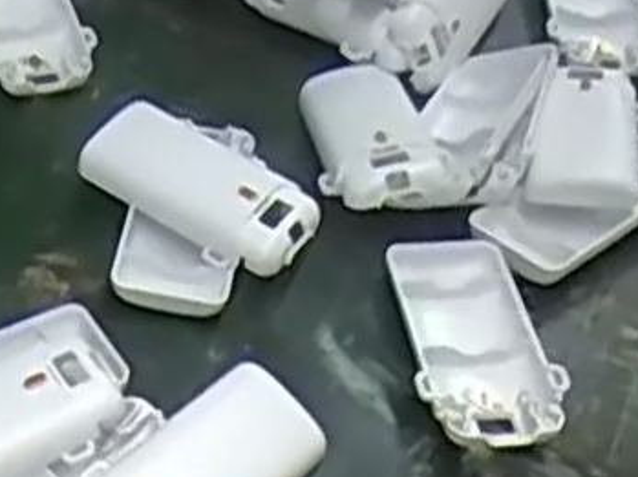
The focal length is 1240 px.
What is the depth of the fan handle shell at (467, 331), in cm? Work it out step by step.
Opposite edges: (457, 241), (508, 449)
True span ≈ 7.8 cm
Span in pixels = √((508 - 457)² + (449 - 241)²) = 214 px
Depth = focal length · true span / span in pixels = 1240 · 7.8 / 214 = 45.2 cm
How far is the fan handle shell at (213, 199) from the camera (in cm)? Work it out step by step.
Opposite edges: (100, 128), (302, 247)
True span ≈ 9.2 cm
Span in pixels = √((302 - 100)² + (247 - 128)²) = 234 px
Depth = focal length · true span / span in pixels = 1240 · 9.2 / 234 = 48.8 cm
